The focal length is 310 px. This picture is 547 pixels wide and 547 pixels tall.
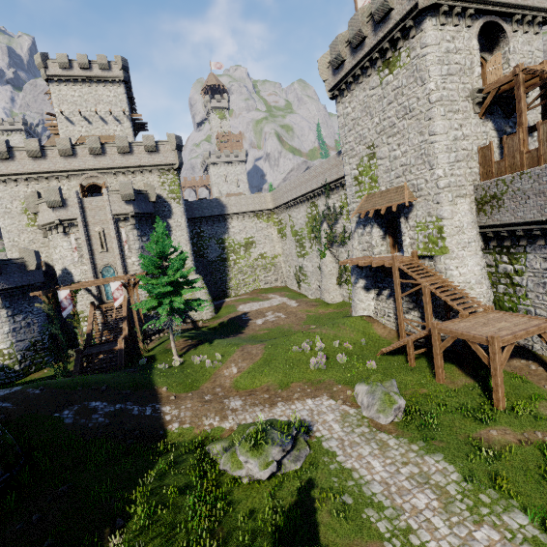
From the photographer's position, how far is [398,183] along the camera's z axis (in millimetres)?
21888

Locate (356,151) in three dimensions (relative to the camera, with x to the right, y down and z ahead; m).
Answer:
(6.70, -9.95, 25.47)

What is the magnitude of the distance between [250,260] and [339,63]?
3155 cm

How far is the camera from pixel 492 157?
18.5m

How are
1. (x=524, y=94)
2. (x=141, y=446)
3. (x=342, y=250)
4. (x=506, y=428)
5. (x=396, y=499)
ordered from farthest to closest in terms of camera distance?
1. (x=342, y=250)
2. (x=524, y=94)
3. (x=141, y=446)
4. (x=506, y=428)
5. (x=396, y=499)

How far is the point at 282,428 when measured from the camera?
13335 millimetres

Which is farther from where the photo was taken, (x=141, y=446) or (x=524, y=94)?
(x=524, y=94)

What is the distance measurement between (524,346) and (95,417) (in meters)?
23.8

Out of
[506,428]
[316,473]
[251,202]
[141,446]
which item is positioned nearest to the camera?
[316,473]

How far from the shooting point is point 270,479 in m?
11.7

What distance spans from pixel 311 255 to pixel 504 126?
25.1m

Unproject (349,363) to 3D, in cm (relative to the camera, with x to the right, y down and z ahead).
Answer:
(478, 573, 1974)

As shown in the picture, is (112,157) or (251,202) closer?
(112,157)

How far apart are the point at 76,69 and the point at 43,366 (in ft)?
134

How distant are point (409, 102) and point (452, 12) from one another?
193 inches

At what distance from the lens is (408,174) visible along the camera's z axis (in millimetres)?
20977

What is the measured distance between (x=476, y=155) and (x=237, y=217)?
35.5 meters

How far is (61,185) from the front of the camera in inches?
1350

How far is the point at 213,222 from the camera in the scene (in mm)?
48440

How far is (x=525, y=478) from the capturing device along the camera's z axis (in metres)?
10.3

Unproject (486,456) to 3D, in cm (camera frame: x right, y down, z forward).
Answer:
(768, 662, 1142)

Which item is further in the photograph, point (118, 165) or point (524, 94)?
point (118, 165)

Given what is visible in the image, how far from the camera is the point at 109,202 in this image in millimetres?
32614
